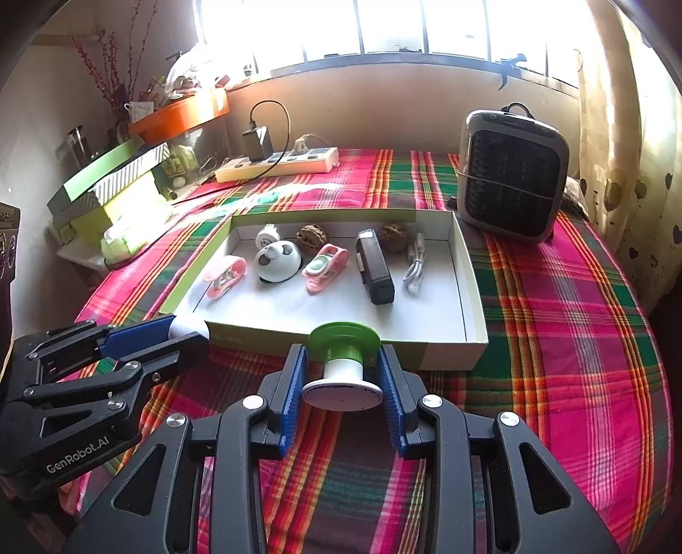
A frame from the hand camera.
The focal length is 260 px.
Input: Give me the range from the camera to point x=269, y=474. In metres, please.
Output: 0.124 metres
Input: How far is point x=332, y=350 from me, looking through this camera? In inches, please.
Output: 4.3 inches
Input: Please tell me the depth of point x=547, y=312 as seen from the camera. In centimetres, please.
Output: 17.4 centimetres
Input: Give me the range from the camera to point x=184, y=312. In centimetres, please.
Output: 20.9 centimetres
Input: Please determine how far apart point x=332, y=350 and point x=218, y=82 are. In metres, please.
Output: 0.700 metres
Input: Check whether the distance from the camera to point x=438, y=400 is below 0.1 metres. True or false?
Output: true
